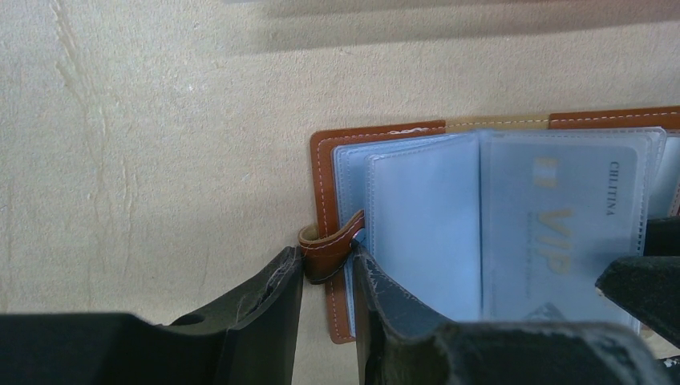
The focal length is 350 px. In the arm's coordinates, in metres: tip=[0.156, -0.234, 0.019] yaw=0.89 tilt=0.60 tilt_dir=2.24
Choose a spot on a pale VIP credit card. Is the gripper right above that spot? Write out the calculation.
Pale VIP credit card: at (563, 184)
Spot straight below the gripper: (327, 254)
Gap right in the image ≈ 0.088 m
Gap up in the image ≈ 0.033 m
Image right, in the arm's axes = (cos(yaw), sin(yaw)) = (cos(0.89), sin(0.89)) = (0.629, 0.777)
Image up, in the arm's axes = (-sin(yaw), cos(yaw)) = (-0.777, 0.629)
Move = gap right * image right + gap up * image up = 0.088 * (0.629, 0.777) + 0.033 * (-0.777, 0.629) = (0.030, 0.089) m
New position = tip + move = (0.156, -0.234) + (0.030, 0.089) = (0.186, -0.145) m
Length of the move = sqrt(0.030^2 + 0.089^2) = 0.094 m
Lined up (within 0.02 m)? 0.094 >= 0.02, so no
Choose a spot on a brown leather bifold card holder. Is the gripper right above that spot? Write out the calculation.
Brown leather bifold card holder: at (655, 116)
Spot straight below the gripper: (327, 254)
Gap right in the image ≈ 0.157 m
Gap up in the image ≈ 0.057 m
Image right, in the arm's axes = (cos(yaw), sin(yaw)) = (cos(0.89), sin(0.89)) = (0.629, 0.777)
Image up, in the arm's axes = (-sin(yaw), cos(yaw)) = (-0.777, 0.629)
Move = gap right * image right + gap up * image up = 0.157 * (0.629, 0.777) + 0.057 * (-0.777, 0.629) = (0.054, 0.158) m
New position = tip + move = (0.156, -0.234) + (0.054, 0.158) = (0.210, -0.076) m
Length of the move = sqrt(0.054^2 + 0.158^2) = 0.167 m
Lined up (within 0.02 m)? 0.167 >= 0.02, so no
